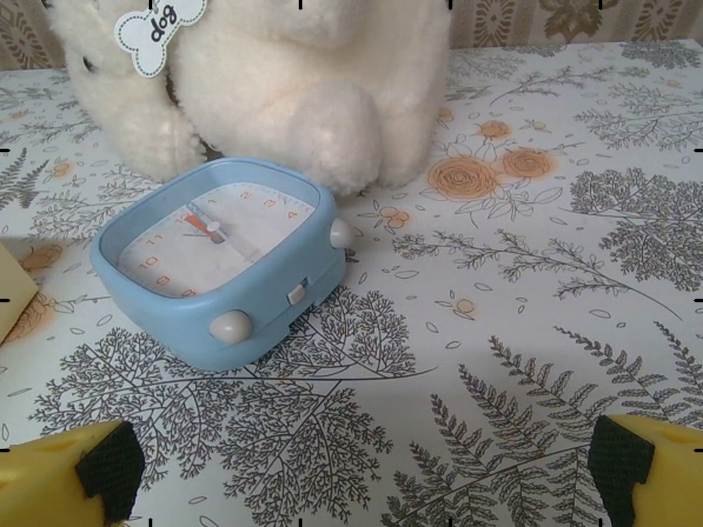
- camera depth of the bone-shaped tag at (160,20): 21.9 centimetres.
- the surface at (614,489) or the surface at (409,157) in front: The surface at (614,489).
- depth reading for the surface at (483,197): 25.6 centimetres.
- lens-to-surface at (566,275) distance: 21.5 centimetres.
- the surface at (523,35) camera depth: 40.4 centimetres.
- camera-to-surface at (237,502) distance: 15.9 centimetres.
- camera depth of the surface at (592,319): 19.8 centimetres.
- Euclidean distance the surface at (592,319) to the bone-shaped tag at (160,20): 24.3 centimetres.
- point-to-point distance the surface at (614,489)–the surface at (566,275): 14.5 centimetres.
